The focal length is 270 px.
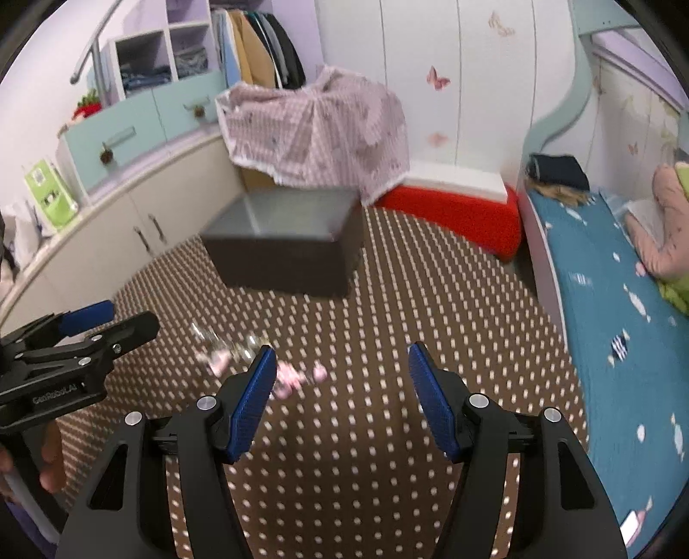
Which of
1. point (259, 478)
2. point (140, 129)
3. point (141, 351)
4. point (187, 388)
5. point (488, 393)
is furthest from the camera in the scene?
point (140, 129)

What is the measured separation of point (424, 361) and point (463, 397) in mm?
24

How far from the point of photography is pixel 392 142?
3.716ft

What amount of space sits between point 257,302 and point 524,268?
4.757 ft

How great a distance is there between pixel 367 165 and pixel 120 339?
3.596ft

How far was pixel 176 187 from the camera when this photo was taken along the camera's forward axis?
0.780m

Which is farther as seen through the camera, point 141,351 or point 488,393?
point 141,351

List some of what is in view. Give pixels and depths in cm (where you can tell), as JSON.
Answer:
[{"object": "blue bed", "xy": [611, 309]}, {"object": "red bench", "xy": [452, 210], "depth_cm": 116.3}]

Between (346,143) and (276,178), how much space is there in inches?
11.15

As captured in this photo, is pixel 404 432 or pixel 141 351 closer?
pixel 404 432

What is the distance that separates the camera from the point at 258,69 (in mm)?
885

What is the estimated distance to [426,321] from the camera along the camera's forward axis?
0.708ft

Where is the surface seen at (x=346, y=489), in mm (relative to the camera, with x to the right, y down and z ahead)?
(4, 126, 130)

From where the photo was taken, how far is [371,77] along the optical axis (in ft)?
3.666

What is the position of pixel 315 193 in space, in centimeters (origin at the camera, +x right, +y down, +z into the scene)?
(-2.5, -9.6, 26.4)

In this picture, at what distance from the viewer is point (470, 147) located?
1202 mm

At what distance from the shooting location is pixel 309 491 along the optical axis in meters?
0.130

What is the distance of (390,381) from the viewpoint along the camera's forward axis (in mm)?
182
